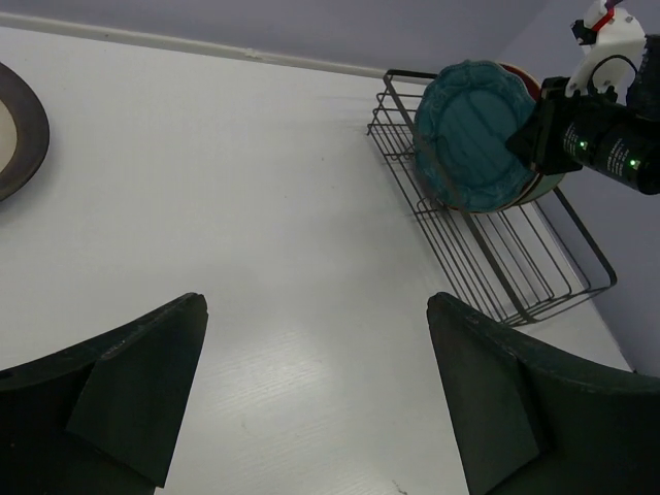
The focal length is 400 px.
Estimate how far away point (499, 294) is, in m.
0.623
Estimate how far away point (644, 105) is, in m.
0.338
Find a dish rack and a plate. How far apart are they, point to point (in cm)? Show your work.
Dish rack: at (523, 263), depth ≈ 68.9 cm
Plate: at (475, 103), depth ≈ 54.2 cm
Offset across the image ≈ 25.7 cm
Depth offset = 68.9 − 54.2 = 14.7 cm
Distance = √(offset across the image² + depth offset²) = √(25.7² + 14.7²) = 29.6 cm
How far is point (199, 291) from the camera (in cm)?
41.6
